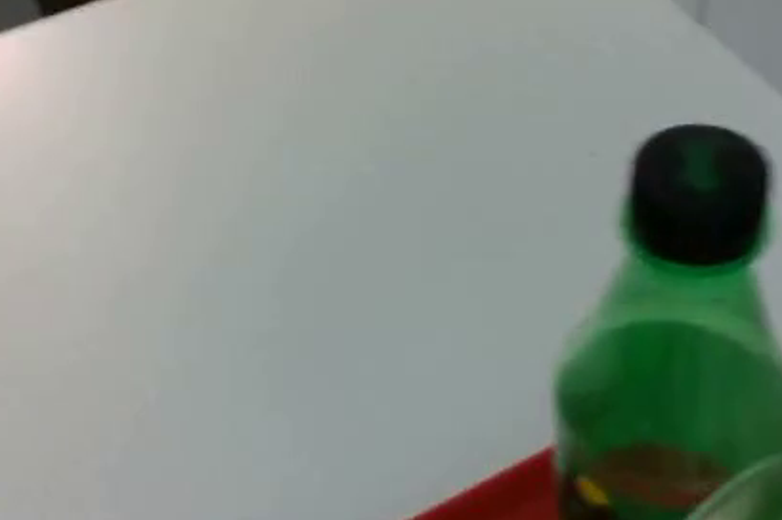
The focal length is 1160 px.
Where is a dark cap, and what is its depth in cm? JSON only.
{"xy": [696, 203], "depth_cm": 23.7}
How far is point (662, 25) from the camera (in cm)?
66.6
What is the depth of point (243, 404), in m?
0.514
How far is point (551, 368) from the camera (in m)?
0.516
